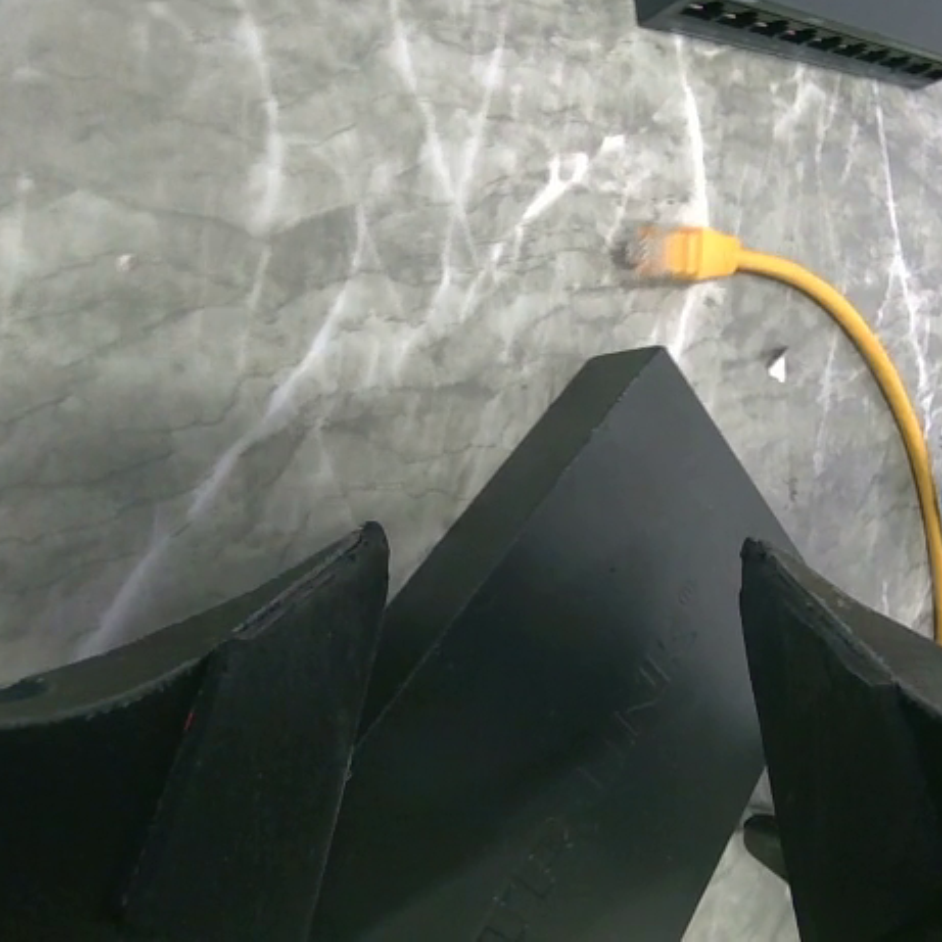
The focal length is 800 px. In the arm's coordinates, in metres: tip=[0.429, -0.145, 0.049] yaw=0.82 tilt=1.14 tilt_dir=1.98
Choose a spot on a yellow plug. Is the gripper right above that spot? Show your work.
Yellow plug: at (663, 252)
Spot straight below the gripper: (534, 551)
Error right in the picture ≈ 0.054 m
Error up in the picture ≈ 0.079 m
Picture right, in the arm's axes = (cos(yaw), sin(yaw)) = (cos(0.82), sin(0.82)) = (0.682, 0.731)
Picture up, in the arm's axes = (-sin(yaw), cos(yaw)) = (-0.731, 0.682)
Move = error right · picture right + error up · picture up = 0.054 · (0.682, 0.731) + 0.079 · (-0.731, 0.682) = (-0.021, 0.093) m
Goal = tip + move = (0.429, -0.145) + (-0.021, 0.093) = (0.408, -0.052) m
Length of the move = √((-0.021)² + 0.093²) = 0.095 m
Lined up (within 0.02 m)? 0.095 ≥ 0.02, so no
